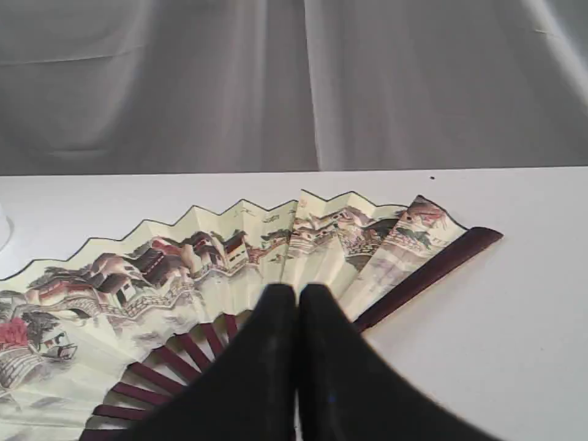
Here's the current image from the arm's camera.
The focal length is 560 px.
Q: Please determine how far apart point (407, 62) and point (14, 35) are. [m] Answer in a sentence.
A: The segment joining point (407, 62) and point (14, 35) has a length of 0.988 m.
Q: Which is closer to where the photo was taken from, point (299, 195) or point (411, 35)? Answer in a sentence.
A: Of point (411, 35) and point (299, 195), the one nearer the lens is point (299, 195).
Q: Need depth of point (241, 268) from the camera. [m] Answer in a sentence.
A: From where the picture was taken, point (241, 268) is about 0.502 m away.
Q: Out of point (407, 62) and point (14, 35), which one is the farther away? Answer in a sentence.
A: As for point (407, 62) and point (14, 35), the farther away is point (14, 35).
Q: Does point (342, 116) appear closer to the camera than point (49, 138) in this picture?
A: yes
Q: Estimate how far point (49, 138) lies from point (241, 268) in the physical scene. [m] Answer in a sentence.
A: Measured point to point, point (241, 268) and point (49, 138) are 1.217 m apart.
